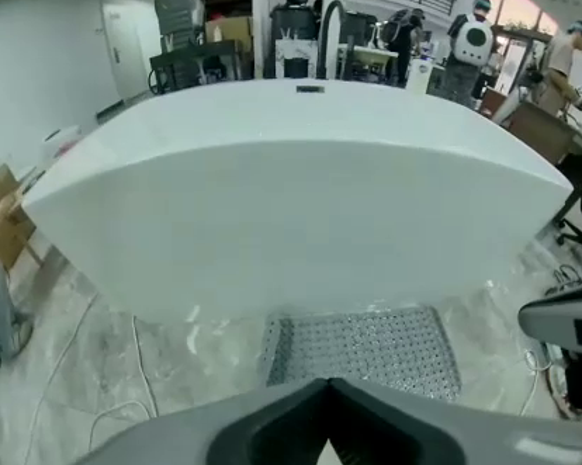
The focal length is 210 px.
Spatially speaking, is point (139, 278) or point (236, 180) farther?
point (139, 278)

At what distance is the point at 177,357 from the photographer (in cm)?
56.6

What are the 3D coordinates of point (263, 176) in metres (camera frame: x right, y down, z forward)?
(-0.043, -0.087, 0.334)

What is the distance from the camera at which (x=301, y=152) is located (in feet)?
1.017

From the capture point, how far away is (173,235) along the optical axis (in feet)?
1.326

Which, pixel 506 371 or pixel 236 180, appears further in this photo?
pixel 506 371

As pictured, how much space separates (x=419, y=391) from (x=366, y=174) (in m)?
0.630

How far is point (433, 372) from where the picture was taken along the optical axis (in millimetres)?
475

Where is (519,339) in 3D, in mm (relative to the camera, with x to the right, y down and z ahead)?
(912, 390, 481)

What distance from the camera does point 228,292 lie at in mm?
553

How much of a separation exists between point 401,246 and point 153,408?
82.3 centimetres

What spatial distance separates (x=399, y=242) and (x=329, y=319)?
1.169ft

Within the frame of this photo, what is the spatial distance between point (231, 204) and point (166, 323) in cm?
55.7

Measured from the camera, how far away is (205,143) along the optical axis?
30.0 cm

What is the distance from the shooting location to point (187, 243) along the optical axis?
0.421 metres

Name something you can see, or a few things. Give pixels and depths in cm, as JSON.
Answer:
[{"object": "mat", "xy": [363, 347], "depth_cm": 56.4}]

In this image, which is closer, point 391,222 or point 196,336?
point 391,222

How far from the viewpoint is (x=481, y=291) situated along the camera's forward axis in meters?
0.651
